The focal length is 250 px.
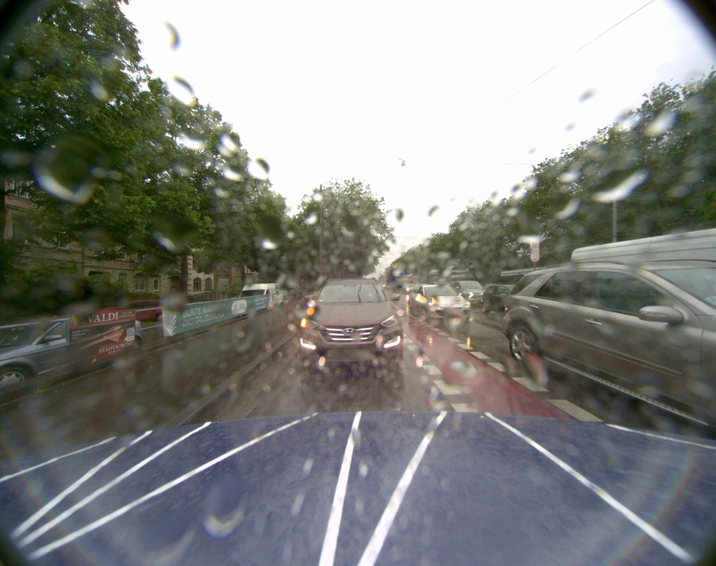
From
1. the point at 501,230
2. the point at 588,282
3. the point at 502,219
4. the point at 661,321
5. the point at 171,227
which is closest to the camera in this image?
the point at 661,321

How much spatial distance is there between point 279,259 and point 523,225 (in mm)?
36393

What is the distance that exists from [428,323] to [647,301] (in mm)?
7181

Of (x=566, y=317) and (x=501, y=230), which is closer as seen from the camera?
(x=566, y=317)

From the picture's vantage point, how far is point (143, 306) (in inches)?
643

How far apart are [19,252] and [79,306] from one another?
11714 mm

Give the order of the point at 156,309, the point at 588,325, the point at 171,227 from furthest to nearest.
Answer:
the point at 156,309
the point at 171,227
the point at 588,325

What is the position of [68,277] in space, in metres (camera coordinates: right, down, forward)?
(-20.30, -0.59, 17.52)

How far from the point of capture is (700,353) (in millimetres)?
2153

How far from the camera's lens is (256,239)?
92.8 feet

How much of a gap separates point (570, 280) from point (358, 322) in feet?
10.7

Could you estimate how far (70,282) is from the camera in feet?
55.3

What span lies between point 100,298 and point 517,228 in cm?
4760

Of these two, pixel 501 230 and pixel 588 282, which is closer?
pixel 588 282

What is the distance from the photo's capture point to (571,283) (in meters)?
3.67

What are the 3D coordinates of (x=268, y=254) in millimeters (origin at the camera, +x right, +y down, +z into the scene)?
(-10489, -3617, 29126)

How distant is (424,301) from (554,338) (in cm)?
661

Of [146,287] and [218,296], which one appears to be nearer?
[146,287]

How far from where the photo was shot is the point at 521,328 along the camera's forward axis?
14.5 ft

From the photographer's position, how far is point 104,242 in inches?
333

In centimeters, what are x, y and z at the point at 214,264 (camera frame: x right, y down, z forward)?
(-1803, -265, 3134)

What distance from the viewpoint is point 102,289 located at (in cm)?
1855

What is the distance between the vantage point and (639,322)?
267 cm
